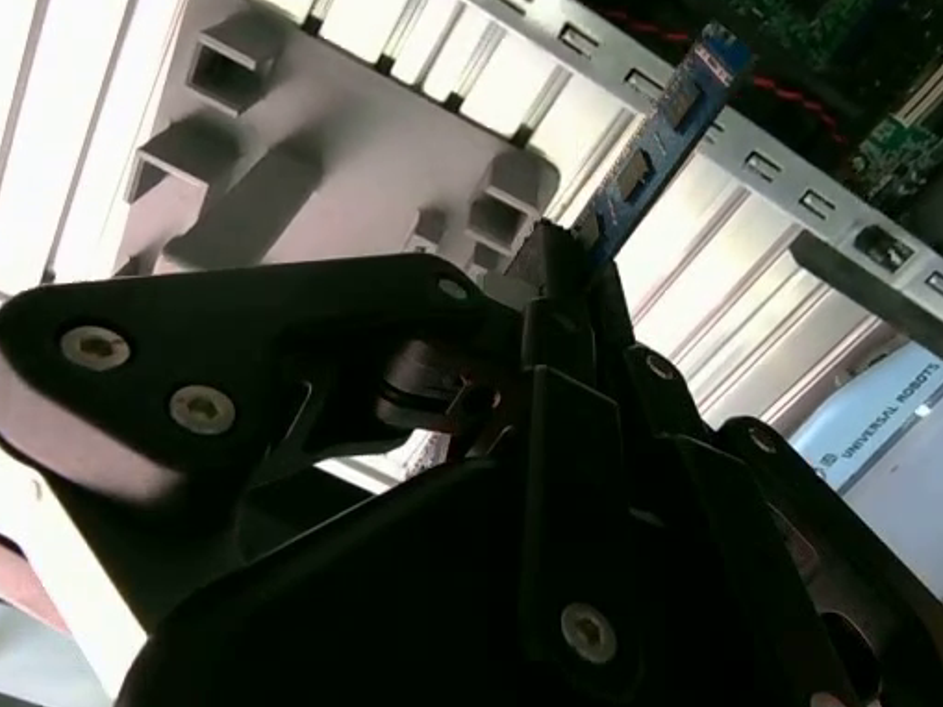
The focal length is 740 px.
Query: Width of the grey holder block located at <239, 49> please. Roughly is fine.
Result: 4 centimetres
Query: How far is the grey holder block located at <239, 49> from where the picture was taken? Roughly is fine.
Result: 33 centimetres
